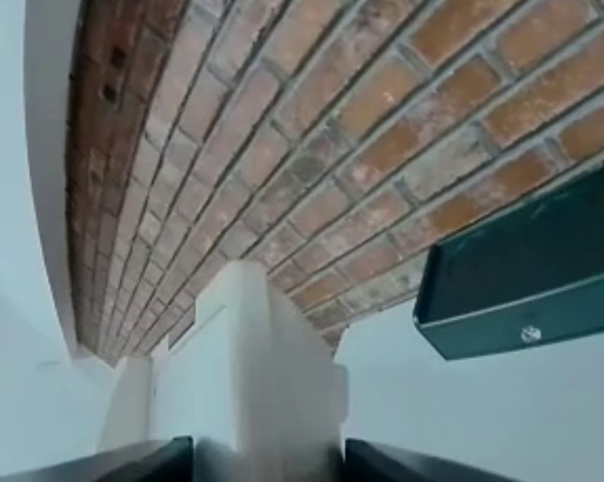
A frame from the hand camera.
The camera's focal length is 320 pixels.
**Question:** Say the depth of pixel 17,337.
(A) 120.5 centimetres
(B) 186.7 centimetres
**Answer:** (B) 186.7 centimetres

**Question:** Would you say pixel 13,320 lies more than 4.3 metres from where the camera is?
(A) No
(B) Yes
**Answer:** (A) No

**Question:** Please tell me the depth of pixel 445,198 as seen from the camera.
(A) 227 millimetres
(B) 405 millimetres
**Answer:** (B) 405 millimetres

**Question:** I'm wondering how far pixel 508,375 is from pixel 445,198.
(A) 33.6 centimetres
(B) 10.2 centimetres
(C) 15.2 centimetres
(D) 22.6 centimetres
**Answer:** (D) 22.6 centimetres

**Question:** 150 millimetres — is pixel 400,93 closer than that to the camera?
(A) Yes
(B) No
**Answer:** (B) No

